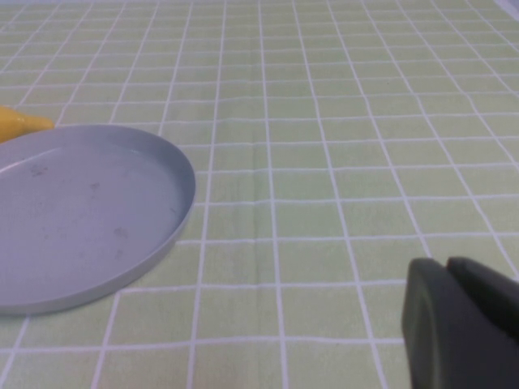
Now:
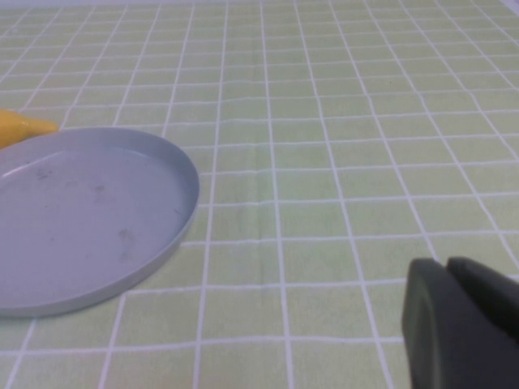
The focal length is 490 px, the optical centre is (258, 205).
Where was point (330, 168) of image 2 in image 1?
[327, 168]
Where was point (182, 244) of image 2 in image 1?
[177, 242]
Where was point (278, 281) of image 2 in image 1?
[273, 281]
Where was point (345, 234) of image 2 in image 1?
[341, 235]
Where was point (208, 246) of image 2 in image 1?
[204, 245]
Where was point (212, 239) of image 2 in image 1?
[207, 238]
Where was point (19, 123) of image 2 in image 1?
[15, 119]
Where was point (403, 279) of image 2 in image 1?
[399, 280]
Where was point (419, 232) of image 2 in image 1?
[415, 233]
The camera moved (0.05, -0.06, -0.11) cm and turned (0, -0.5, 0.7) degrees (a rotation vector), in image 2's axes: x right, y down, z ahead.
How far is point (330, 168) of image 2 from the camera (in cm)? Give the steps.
Match in image 1: (327, 168)
Lens distortion: small
Corrected for the turn = (327, 168) rotated by (0, 0.5, -0.7) degrees = (331, 167)
Disparity in x = 331 - 330 = 1 px, too small to triangulate
Depth by eye: about 41.8 cm
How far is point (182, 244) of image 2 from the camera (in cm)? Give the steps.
Match in image 1: (177, 242)
Lens distortion: small
Corrected for the turn = (177, 242) rotated by (0, 0.5, -0.7) degrees = (182, 243)
Disparity in y = 243 - 244 = -1 px, too small to triangulate
Depth by eye: about 34.7 cm
